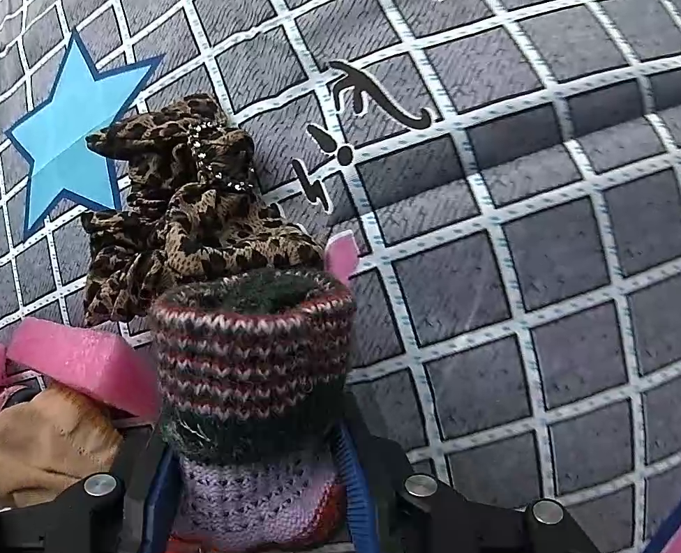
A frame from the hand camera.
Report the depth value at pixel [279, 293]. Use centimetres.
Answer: It's roughly 9.1 centimetres from the lens.
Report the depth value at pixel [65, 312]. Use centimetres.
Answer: It's roughly 20.2 centimetres from the lens.
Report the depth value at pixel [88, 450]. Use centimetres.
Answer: It's roughly 15.6 centimetres from the lens.
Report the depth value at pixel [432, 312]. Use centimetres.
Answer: It's roughly 15.8 centimetres from the lens.
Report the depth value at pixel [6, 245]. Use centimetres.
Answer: It's roughly 21.6 centimetres from the lens.
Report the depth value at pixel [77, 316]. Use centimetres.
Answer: It's roughly 20.0 centimetres from the lens.
